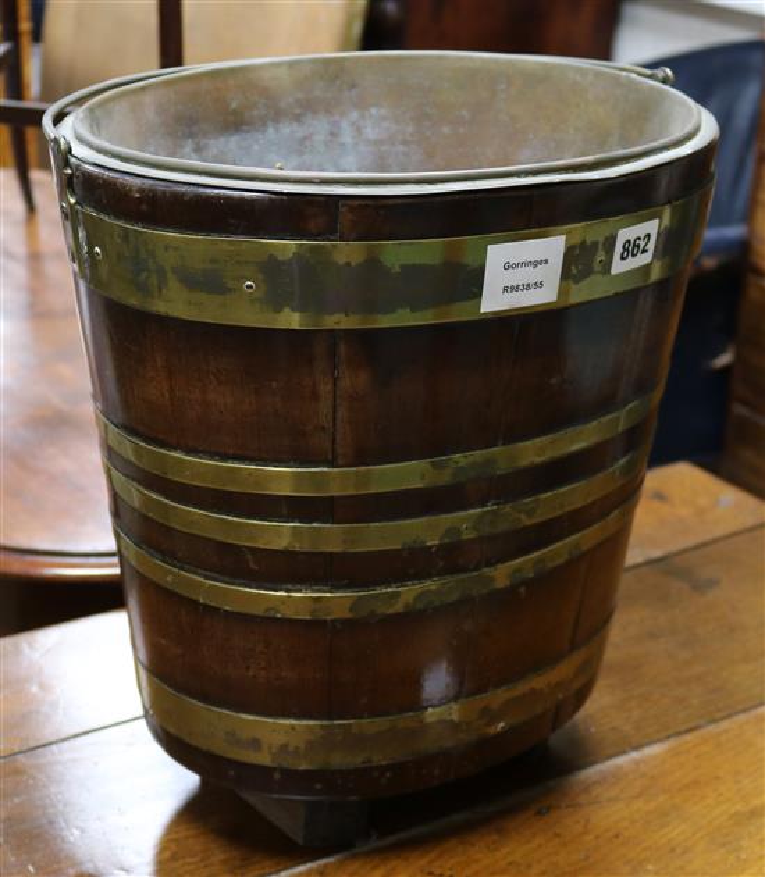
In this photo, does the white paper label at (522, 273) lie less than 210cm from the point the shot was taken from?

yes

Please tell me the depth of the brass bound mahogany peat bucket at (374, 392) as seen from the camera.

approx. 90.9cm

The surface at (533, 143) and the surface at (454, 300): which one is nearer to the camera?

the surface at (454, 300)

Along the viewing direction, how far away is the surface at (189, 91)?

approx. 108.1cm

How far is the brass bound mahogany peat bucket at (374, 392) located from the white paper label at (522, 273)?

approx. 9.3cm

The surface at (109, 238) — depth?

approx. 90.3cm

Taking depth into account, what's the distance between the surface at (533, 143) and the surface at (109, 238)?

approx. 34.4cm

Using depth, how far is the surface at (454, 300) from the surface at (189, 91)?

approx. 27.4cm

